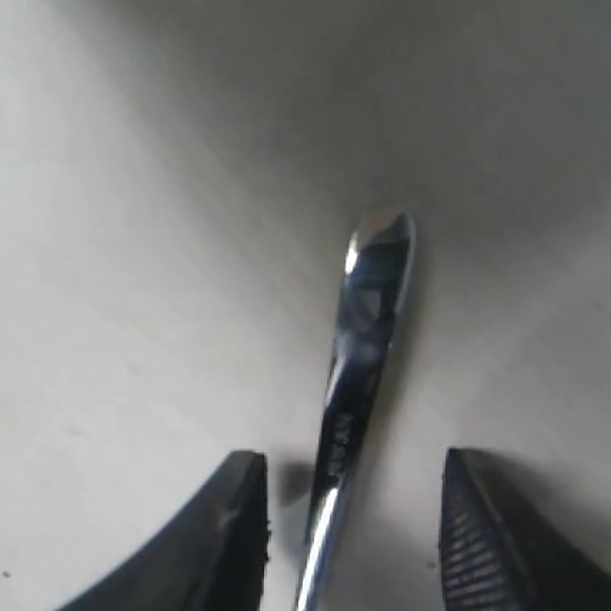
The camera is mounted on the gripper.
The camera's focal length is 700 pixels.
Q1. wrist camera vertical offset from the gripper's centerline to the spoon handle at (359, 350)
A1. 2.6 centimeters up.

